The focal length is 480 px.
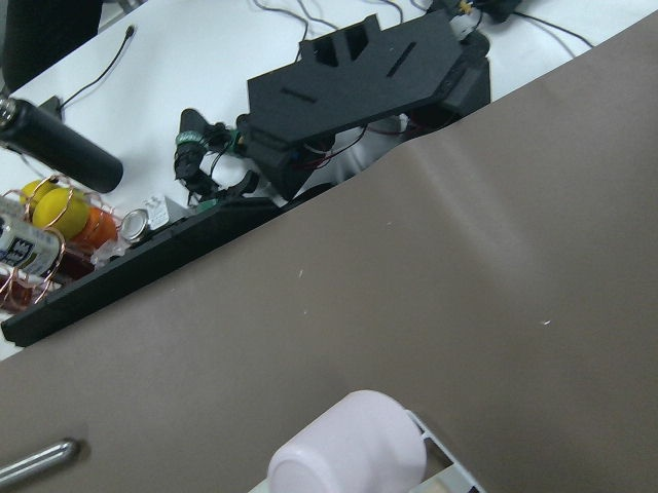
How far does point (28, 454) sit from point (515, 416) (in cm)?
52.6

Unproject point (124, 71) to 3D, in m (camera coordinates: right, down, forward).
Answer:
(-0.382, -0.333, 0.891)

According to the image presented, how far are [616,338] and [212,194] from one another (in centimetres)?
47.7

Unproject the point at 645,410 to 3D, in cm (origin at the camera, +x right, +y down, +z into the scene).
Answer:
(23.1, 11.8, 34.8)

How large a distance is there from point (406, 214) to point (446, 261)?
6.3cm

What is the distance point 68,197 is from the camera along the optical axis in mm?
661

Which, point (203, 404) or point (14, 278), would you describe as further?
point (14, 278)

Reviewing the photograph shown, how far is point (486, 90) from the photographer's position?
0.49 m

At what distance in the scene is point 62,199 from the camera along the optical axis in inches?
26.02

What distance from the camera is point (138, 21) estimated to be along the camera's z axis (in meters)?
0.93

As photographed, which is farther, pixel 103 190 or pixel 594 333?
pixel 103 190

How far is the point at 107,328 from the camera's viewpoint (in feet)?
1.84

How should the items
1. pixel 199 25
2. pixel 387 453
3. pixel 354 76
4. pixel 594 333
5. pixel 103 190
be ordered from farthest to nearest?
pixel 199 25 > pixel 103 190 > pixel 354 76 > pixel 594 333 > pixel 387 453

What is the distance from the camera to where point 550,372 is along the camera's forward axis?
379mm

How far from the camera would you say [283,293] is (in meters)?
0.49

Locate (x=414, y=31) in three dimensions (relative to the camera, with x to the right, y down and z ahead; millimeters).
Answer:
(93, -237, 519)

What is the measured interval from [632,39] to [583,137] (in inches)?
4.33

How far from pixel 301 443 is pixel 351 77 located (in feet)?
1.28

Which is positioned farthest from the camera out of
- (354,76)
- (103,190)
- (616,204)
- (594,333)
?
(103,190)

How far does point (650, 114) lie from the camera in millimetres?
416

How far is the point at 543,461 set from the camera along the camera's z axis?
36.1 centimetres

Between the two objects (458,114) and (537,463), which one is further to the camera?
(458,114)

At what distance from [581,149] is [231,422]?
41.3 centimetres
